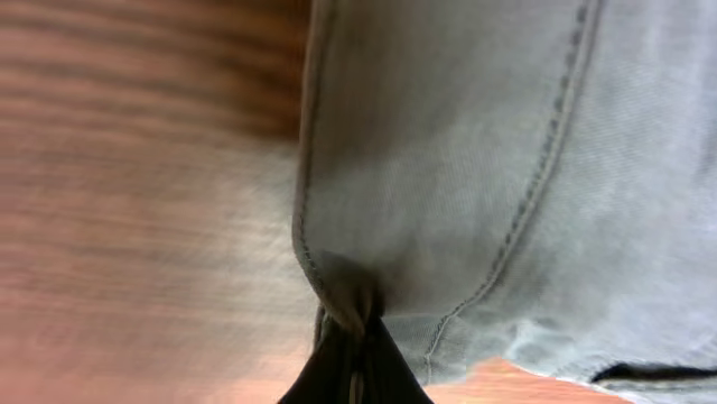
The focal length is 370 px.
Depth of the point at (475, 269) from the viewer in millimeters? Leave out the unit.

123

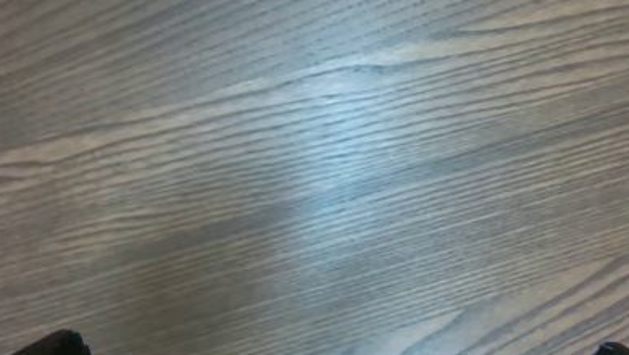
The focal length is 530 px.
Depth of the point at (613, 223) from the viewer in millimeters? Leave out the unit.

320

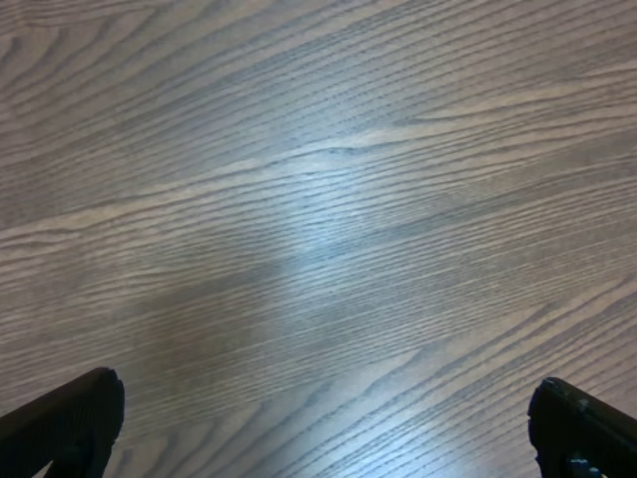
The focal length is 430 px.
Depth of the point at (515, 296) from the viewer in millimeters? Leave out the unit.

323

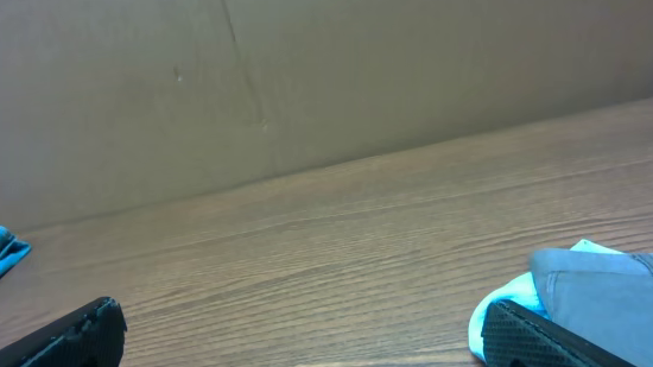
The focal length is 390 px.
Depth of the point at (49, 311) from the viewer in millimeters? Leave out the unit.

454

